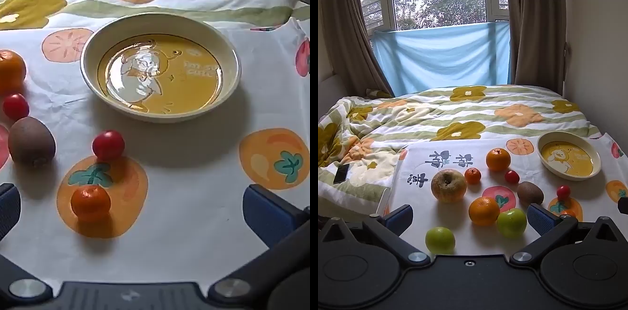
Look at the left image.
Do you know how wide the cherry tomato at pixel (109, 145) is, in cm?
3.5 centimeters.
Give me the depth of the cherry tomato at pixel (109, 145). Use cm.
35.9 centimeters.
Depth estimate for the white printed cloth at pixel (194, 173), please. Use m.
0.358 meters.
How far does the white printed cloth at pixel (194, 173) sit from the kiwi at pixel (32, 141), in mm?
173 millimeters.
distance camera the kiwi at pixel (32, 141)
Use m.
0.348 meters.
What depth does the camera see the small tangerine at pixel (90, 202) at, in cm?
30.8 centimeters.
